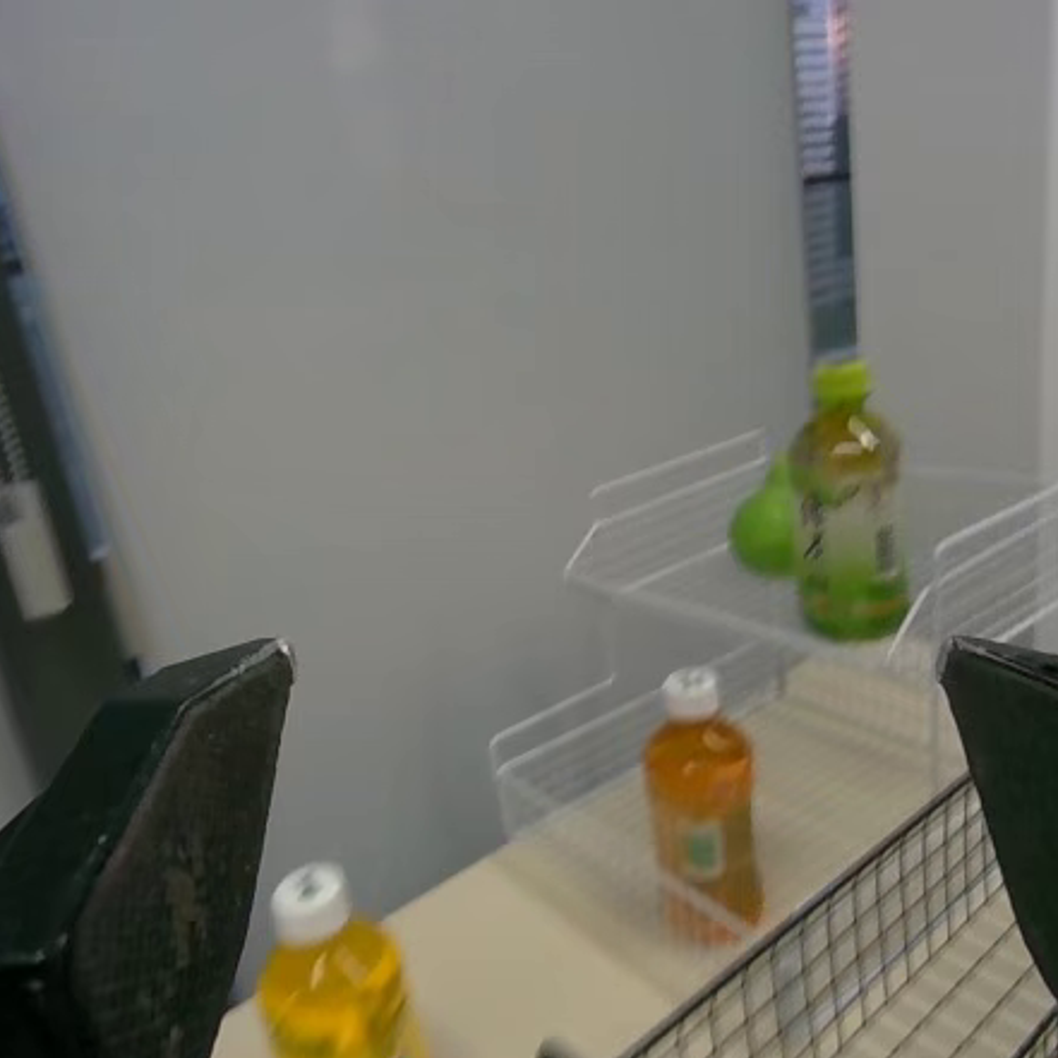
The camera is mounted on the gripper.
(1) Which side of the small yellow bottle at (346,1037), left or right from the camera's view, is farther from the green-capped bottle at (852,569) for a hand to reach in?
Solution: left
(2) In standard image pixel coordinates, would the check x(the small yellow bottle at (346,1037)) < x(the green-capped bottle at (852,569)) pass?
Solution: yes
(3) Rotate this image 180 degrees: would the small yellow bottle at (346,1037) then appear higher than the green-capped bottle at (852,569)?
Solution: yes
